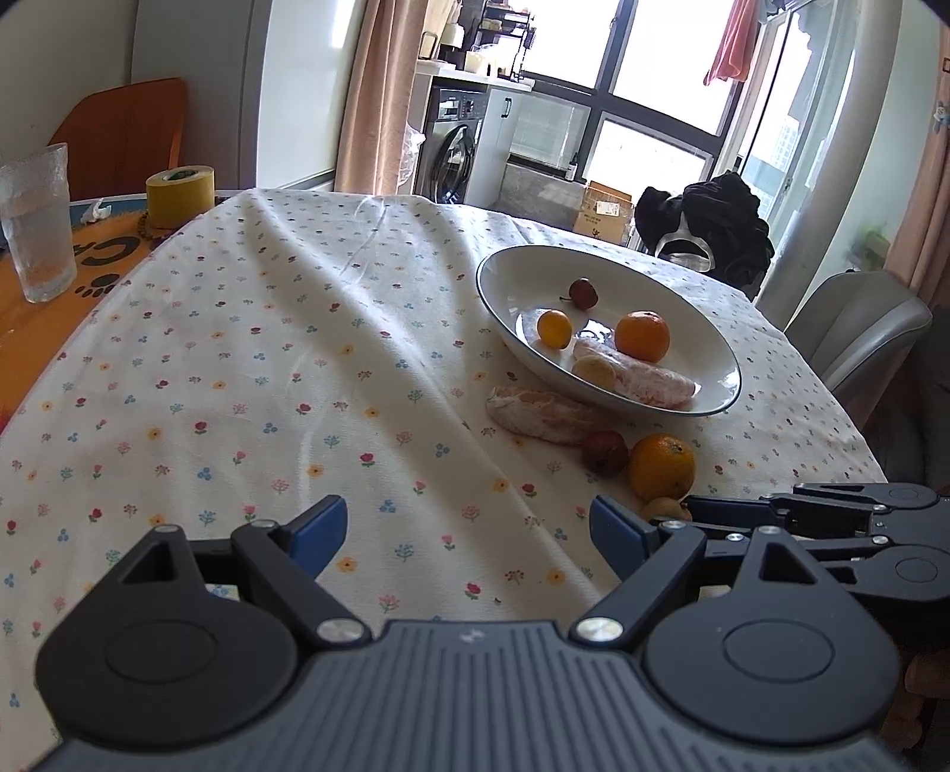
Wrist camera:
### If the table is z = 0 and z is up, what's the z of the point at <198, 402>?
0.0 centimetres

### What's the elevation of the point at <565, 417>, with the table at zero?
2.0 centimetres

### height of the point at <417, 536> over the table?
0.0 centimetres

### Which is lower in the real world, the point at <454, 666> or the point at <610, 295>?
the point at <610, 295>

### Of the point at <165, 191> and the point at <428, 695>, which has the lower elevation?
the point at <165, 191>

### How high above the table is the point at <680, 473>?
2.6 centimetres

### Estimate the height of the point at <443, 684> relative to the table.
10.7 centimetres

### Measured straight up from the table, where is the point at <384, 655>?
10.3 centimetres

